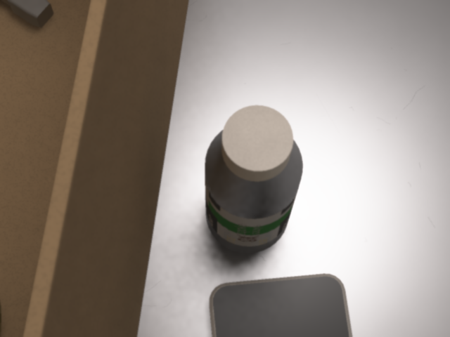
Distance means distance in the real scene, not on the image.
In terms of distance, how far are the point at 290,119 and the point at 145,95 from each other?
5.42 inches

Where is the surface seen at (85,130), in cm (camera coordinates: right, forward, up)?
(-3.9, 22.9, 1.1)

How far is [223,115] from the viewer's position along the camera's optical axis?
465mm

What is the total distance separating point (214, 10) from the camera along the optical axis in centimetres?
48.9

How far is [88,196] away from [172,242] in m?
0.198

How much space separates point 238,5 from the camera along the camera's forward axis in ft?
1.608

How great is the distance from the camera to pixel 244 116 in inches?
13.69

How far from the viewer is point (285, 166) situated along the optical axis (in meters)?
0.352

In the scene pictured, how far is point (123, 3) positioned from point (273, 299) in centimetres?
20.5

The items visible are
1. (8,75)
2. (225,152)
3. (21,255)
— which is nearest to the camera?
(225,152)

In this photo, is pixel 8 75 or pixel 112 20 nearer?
pixel 112 20

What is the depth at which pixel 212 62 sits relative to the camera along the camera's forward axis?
0.477 m

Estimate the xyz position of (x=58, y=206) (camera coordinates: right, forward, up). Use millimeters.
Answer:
(-44, 215, -10)

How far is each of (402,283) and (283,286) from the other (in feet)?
0.210

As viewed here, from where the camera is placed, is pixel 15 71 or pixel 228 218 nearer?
pixel 228 218

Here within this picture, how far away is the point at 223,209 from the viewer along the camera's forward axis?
1.244ft

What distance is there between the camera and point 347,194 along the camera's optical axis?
45.0cm

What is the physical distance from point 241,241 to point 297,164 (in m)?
0.066

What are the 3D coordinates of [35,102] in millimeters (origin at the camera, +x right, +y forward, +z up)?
(-107, 463, 37)

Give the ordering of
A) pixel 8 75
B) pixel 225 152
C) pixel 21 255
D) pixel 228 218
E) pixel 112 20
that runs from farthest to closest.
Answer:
pixel 8 75
pixel 21 255
pixel 228 218
pixel 225 152
pixel 112 20

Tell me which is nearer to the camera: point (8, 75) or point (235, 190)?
point (235, 190)

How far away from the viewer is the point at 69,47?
1.559 ft

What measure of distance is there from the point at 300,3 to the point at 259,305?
0.185 m
